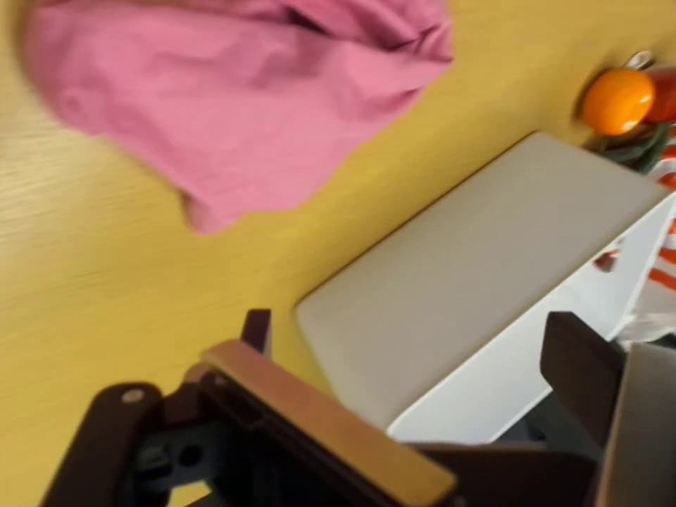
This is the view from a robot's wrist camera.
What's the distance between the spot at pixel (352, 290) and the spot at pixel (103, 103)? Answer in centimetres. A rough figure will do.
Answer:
roughly 29 centimetres
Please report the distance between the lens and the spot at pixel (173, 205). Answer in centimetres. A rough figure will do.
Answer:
roughly 36 centimetres
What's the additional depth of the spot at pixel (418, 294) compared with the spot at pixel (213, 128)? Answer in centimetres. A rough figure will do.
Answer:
roughly 16 centimetres
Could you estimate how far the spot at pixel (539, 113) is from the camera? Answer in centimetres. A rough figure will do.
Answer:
roughly 57 centimetres
